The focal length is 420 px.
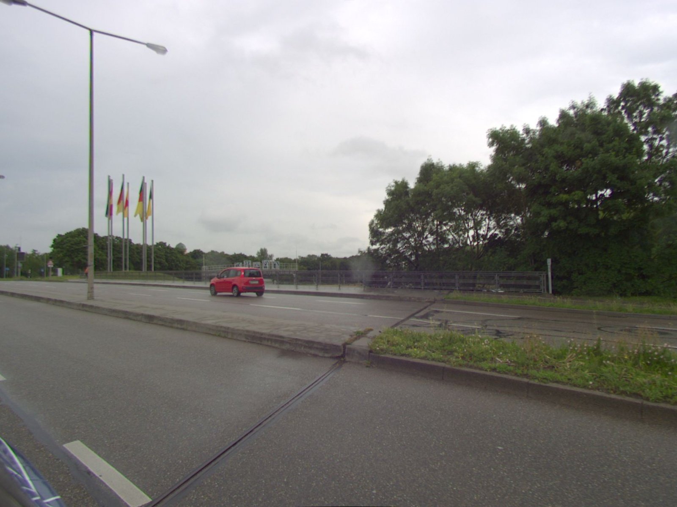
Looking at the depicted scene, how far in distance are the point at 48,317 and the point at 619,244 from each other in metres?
22.1

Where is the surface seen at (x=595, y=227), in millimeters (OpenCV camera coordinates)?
(11212, -1085, 17986)

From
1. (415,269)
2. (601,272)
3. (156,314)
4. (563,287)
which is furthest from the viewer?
(415,269)

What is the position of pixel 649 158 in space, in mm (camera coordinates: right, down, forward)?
(14619, -4333, 19317)

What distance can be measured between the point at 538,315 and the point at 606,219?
739cm

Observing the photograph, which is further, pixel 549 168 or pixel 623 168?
pixel 549 168

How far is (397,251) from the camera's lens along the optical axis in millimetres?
27577

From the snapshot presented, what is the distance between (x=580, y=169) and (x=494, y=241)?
26.3 ft

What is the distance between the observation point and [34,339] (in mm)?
9036

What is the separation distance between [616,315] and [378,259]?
52.3ft

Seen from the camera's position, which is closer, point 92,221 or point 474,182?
point 92,221

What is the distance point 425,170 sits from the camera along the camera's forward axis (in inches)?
989

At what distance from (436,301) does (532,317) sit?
243 inches

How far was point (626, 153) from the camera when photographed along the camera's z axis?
16104 mm

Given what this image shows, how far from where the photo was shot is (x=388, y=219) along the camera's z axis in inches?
966

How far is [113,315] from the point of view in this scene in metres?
12.5

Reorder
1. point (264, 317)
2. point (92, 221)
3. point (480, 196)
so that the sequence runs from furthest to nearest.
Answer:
point (480, 196) → point (92, 221) → point (264, 317)

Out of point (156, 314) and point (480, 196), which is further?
point (480, 196)

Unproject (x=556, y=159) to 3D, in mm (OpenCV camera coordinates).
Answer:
(9544, -3994, 18133)

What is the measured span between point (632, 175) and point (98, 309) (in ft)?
65.9

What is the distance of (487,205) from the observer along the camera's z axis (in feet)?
83.1

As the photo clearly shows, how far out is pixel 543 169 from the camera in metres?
19.4

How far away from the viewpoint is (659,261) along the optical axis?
1799cm
